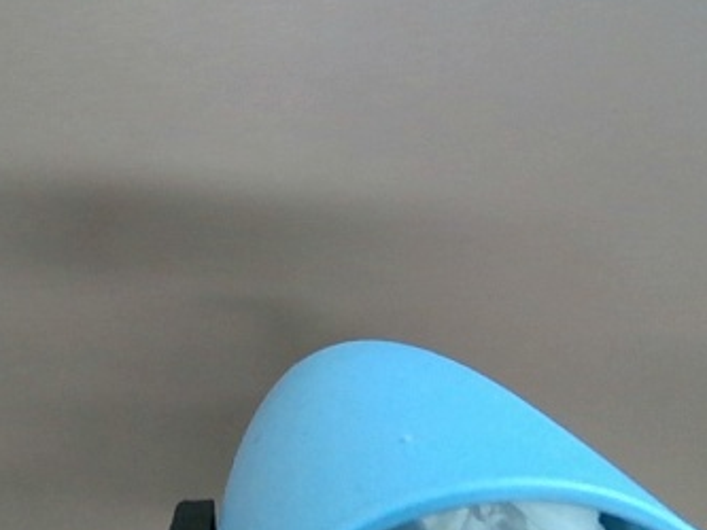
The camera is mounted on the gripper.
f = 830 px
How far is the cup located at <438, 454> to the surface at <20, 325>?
It's about 21.6 cm.
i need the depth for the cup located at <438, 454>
12.2 cm from the camera.
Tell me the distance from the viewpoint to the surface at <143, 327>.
30.0 cm from the camera.
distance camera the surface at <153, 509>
Estimated at 31.9 cm.
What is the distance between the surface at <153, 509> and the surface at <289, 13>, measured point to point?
Somewhere around 19.5 cm.
